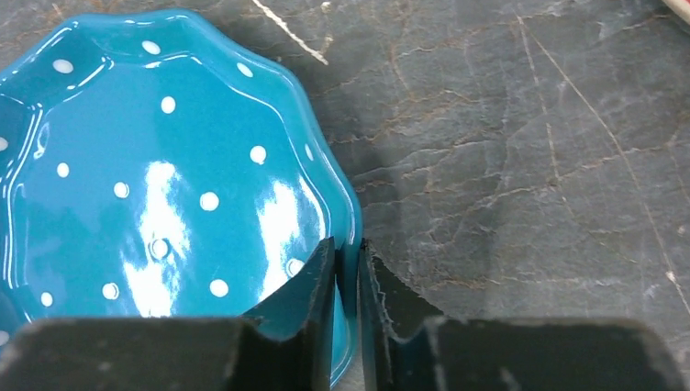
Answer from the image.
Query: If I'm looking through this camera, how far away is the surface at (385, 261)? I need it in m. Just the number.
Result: 0.160
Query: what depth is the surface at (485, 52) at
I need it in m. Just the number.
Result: 0.147
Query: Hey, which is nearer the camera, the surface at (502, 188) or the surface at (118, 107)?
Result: surface at (502, 188)
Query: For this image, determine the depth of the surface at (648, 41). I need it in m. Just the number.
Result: 0.134
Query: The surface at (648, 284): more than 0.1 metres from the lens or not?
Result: yep
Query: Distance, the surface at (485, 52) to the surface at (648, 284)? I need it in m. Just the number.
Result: 0.101
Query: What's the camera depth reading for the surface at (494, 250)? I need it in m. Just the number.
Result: 0.149
